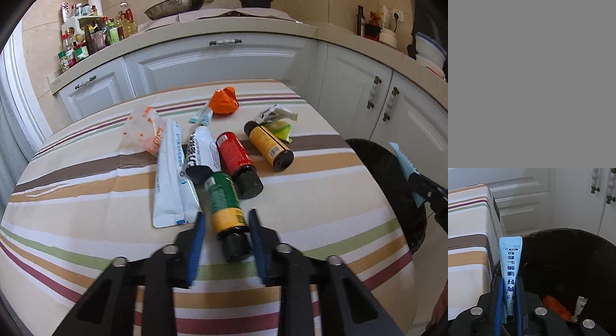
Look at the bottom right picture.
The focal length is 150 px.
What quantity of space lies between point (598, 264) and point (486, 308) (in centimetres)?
30.2

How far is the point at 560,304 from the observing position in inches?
14.92

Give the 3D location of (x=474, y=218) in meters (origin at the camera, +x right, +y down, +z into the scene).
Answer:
(-0.101, -0.060, 0.255)

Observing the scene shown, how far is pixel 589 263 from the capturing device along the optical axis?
343 mm

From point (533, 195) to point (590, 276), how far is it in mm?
579

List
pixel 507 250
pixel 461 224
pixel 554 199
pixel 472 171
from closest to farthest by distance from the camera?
pixel 507 250
pixel 461 224
pixel 472 171
pixel 554 199

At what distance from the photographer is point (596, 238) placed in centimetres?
31.3

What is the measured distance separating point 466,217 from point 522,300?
0.733 feet

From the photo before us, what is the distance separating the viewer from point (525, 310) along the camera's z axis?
83mm

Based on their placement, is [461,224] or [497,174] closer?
[461,224]

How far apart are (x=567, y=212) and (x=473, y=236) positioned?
587 millimetres

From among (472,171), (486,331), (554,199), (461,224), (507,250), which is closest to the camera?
(486,331)

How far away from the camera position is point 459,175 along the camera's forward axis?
593 mm

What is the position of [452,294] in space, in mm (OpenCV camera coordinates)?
(-85, 48, 146)

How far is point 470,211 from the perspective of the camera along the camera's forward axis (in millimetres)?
274

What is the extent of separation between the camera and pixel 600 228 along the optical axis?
48.8cm

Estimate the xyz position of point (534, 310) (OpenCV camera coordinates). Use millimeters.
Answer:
(2, 33, 82)

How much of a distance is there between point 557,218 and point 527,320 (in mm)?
823

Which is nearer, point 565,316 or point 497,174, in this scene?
point 565,316

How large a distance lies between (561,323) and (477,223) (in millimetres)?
215

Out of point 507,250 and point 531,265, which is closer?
point 507,250

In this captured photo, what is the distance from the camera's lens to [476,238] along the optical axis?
8.40 inches

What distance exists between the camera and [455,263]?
17.9 cm
